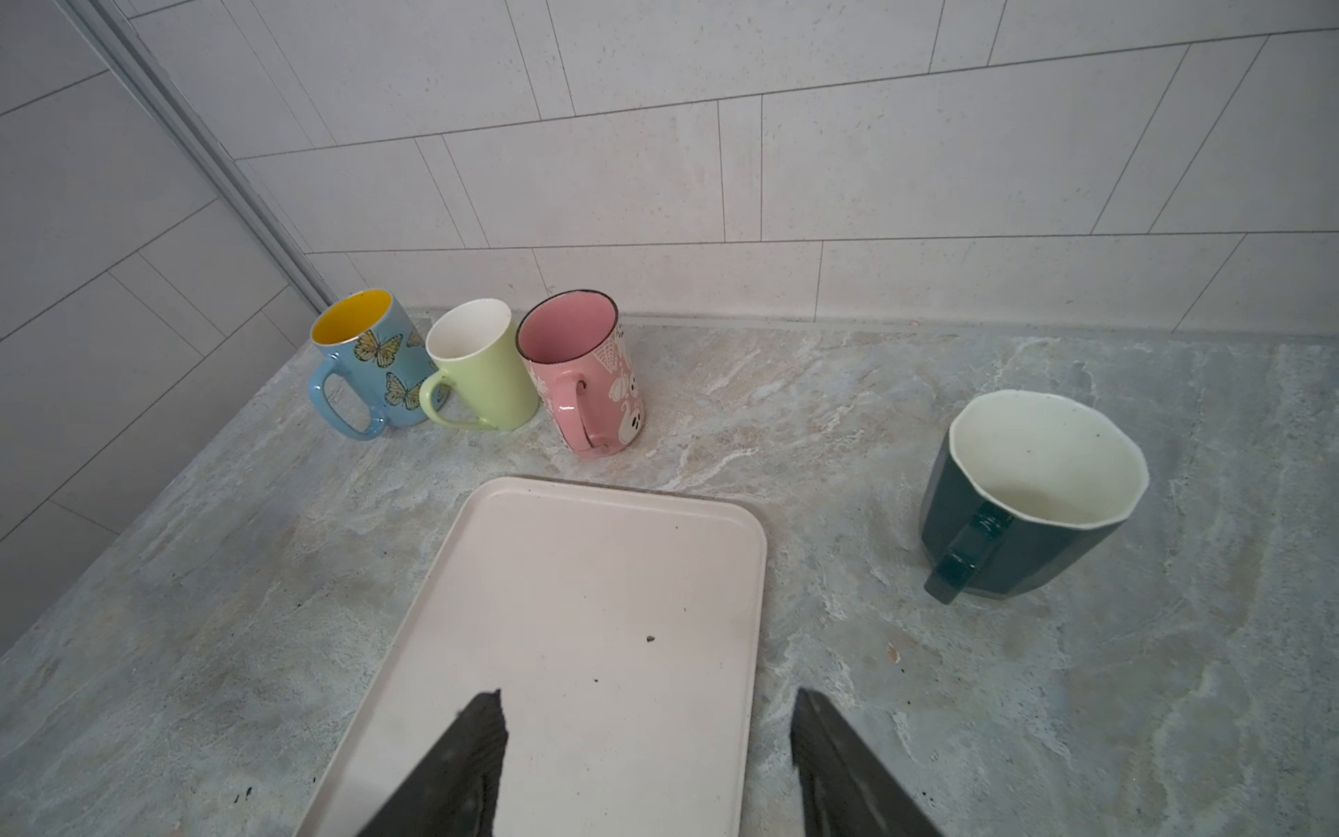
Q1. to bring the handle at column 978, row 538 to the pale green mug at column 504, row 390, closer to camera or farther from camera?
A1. farther

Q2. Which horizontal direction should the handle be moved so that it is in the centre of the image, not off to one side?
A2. left

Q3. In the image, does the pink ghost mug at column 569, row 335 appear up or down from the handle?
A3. up

